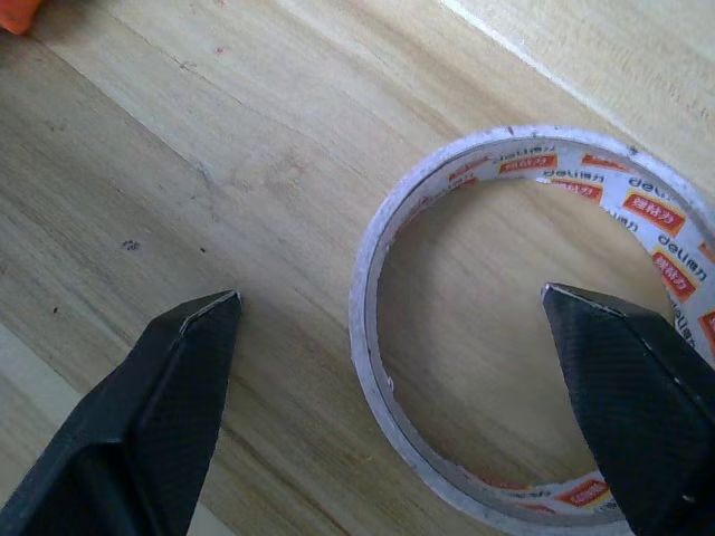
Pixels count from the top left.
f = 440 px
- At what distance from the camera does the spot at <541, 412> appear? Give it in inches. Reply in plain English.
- The range from the camera to the spot at <541, 412> is 4.0 in.
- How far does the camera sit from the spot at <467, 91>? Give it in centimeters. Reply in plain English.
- The estimated depth of the spot at <467, 91> from the camera is 12.1 cm.
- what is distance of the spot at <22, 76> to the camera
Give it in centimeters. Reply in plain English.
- Measured from the camera, the spot at <22, 76> is 11.7 cm away.
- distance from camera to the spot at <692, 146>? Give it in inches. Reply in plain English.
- The camera sees the spot at <692, 146> at a depth of 4.6 in.
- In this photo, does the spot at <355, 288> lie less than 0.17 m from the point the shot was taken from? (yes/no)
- Yes
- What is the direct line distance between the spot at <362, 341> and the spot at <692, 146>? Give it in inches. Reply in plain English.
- The straight-line distance between the spot at <362, 341> and the spot at <692, 146> is 4.2 in.
